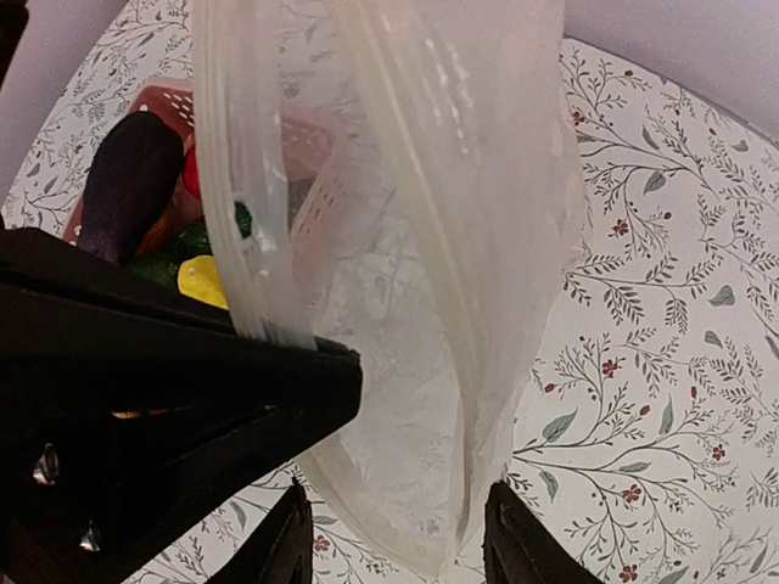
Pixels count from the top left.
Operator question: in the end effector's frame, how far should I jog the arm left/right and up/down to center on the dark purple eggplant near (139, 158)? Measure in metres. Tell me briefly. It's 0.185 metres to the left and 0.065 metres up.
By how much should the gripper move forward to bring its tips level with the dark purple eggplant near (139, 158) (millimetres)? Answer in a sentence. Measured along the approach axis, the fingertips are short of the dark purple eggplant near (139, 158) by 210 millimetres.
